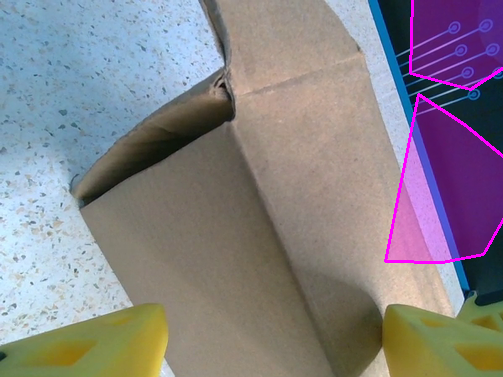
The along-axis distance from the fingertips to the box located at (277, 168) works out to 0.7 cm.
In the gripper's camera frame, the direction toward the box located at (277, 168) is up.
